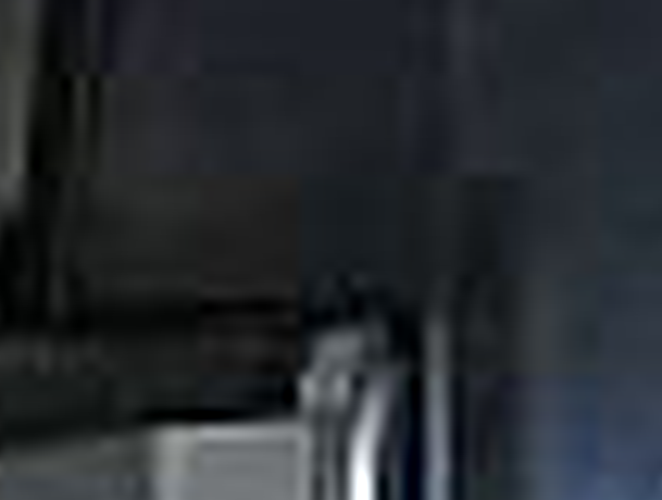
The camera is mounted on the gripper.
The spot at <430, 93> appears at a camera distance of 471 mm.
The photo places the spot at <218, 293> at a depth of 474 mm.
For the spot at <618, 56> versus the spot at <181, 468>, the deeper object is the spot at <618, 56>.
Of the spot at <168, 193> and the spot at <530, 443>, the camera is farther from the spot at <168, 193>.
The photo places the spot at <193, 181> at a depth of 493 mm.
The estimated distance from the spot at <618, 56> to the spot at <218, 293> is 185 mm.
